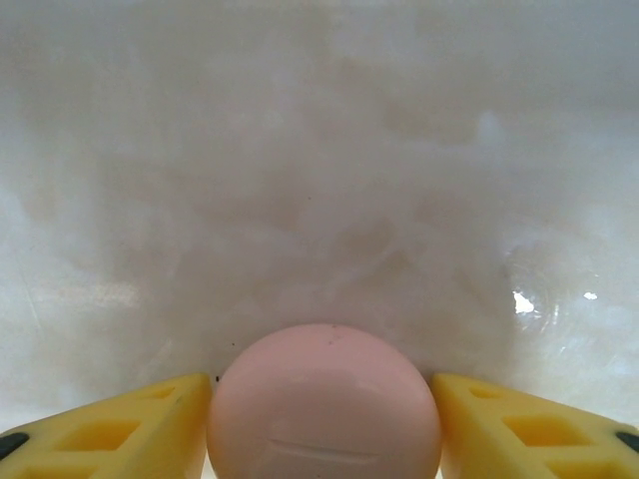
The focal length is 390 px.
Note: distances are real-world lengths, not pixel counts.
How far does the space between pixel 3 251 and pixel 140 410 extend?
2.05 inches

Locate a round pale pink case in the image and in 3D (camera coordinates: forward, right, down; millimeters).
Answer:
(324, 409), at (74, 1, 31)

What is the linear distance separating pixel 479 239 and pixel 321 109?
4.1cm

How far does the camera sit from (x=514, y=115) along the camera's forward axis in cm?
7.2

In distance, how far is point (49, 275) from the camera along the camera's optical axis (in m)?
0.090

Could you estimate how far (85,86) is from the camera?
0.252 ft

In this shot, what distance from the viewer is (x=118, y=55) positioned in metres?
0.074

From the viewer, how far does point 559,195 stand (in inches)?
3.00

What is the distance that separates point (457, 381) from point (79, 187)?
91 millimetres

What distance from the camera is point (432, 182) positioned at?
7.7 cm

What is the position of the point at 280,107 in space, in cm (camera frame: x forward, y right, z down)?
(7.5, -0.8, -2.6)

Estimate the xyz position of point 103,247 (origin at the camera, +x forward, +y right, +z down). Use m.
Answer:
(0.087, -0.048, 0.001)

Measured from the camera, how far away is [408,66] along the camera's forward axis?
71mm

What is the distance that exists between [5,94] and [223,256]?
54mm

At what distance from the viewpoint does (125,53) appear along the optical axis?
74mm
